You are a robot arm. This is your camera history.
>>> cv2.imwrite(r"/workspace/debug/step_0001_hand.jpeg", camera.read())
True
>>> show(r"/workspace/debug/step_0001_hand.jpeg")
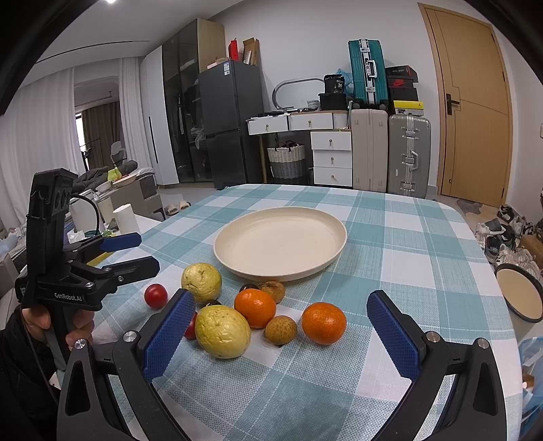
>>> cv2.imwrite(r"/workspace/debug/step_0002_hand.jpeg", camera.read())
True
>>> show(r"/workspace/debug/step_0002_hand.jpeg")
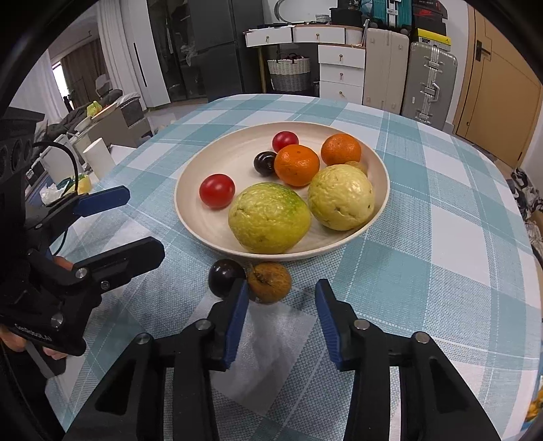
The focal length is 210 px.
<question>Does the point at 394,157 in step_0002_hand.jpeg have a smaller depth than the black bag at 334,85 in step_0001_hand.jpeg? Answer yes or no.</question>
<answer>Yes</answer>
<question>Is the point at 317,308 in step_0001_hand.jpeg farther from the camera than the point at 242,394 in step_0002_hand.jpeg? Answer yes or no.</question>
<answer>Yes</answer>
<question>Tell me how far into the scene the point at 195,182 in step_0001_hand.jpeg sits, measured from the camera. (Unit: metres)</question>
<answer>2.9</answer>
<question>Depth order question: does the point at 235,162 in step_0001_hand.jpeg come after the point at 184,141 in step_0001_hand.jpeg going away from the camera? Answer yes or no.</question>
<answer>No</answer>
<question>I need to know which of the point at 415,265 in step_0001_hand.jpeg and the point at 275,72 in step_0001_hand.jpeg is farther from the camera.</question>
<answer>point at 275,72 in step_0001_hand.jpeg</answer>
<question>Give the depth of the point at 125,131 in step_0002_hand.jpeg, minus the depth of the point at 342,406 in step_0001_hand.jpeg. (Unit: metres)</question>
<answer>0.8</answer>
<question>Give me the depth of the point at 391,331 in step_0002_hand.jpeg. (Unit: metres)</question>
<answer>0.1</answer>
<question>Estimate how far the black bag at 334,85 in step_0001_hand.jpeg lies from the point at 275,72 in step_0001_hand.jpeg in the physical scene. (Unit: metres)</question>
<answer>0.9</answer>
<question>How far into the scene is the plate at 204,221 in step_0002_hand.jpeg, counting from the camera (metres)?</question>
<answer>0.2</answer>
